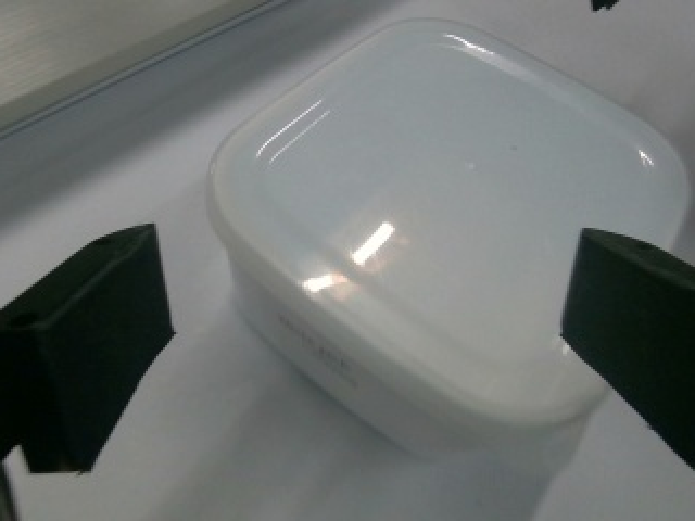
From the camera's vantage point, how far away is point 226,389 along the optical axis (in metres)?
0.155

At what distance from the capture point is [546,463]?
0.158 metres

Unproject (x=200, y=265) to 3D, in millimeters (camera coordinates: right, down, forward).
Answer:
(-56, 2, 178)

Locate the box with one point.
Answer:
(450, 218)

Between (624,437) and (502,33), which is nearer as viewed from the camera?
(624,437)

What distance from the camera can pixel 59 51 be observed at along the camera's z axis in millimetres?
206

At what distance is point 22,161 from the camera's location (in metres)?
0.192

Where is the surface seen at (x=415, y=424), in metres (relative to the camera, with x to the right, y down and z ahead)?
(0.021, 0.052, 0.149)

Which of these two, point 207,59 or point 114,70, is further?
point 207,59

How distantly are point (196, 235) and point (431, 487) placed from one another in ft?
0.407

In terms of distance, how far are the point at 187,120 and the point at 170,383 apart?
12.5 cm

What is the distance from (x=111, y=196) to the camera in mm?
190

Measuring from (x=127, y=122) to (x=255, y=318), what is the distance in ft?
0.383

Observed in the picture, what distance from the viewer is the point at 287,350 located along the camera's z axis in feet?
0.532

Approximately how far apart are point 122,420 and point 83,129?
13.3 cm

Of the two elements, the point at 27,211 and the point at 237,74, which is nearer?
the point at 27,211

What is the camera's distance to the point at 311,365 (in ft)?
0.512

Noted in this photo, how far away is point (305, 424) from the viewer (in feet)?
0.502
